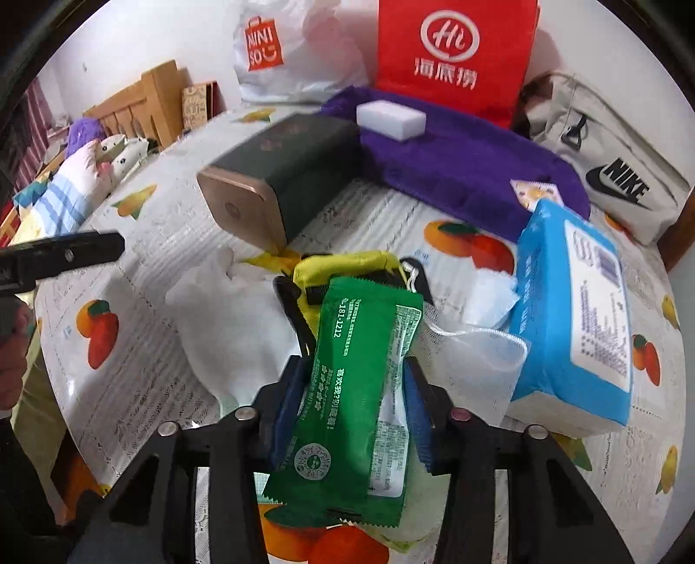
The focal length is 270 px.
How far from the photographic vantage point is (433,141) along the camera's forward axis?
0.293 meters

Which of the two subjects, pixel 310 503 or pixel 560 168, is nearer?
pixel 310 503

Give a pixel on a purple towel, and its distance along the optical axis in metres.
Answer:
[460,165], 0.266 metres

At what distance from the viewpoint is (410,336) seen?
0.123 m

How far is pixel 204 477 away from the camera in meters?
0.111

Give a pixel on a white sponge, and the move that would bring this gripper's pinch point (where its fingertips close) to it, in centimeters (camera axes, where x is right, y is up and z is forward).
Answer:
(391, 119), offset (4.3, 24.4, 13.4)

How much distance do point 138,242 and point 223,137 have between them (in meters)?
0.215

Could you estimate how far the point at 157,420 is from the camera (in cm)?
12.6

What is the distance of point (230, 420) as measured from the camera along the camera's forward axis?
7.0 cm

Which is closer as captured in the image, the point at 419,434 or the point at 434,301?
the point at 419,434

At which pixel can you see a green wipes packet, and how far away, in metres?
[352, 390], 0.107 metres

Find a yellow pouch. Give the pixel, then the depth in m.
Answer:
[342,269], 0.150 m

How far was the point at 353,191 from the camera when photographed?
23.5cm

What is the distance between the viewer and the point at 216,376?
0.135 m

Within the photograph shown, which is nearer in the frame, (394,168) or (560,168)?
(394,168)

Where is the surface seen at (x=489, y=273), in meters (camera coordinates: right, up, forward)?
(0.098, 0.015, 0.174)

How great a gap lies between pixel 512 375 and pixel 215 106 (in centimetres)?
93.0

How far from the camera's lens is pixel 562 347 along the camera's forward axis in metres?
0.099

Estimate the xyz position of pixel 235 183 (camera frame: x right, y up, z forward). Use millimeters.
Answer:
(-76, 72, 150)

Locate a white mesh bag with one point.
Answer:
(473, 352)

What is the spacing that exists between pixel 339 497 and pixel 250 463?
43 millimetres

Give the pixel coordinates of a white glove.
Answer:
[234, 321]

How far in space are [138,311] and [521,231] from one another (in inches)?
12.96
